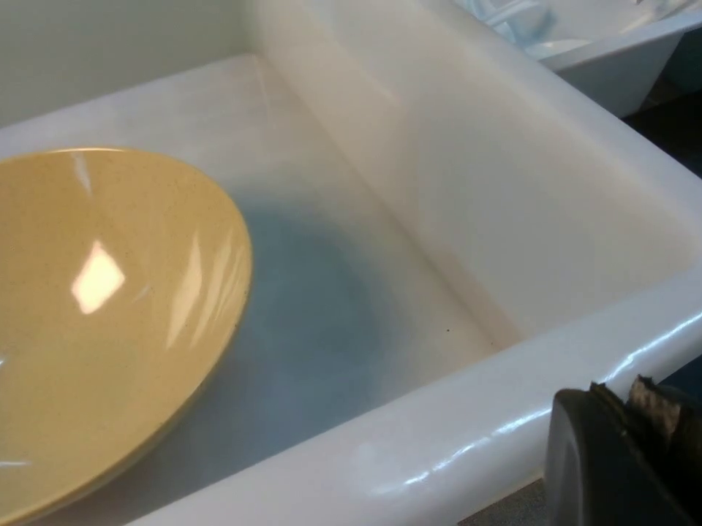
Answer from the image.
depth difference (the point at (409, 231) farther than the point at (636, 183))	19.0cm
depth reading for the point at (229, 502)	15.8cm
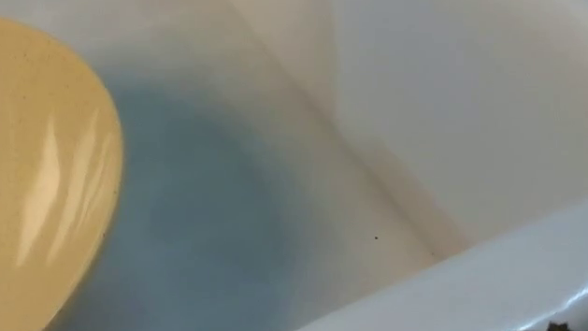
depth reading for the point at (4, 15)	49.9cm
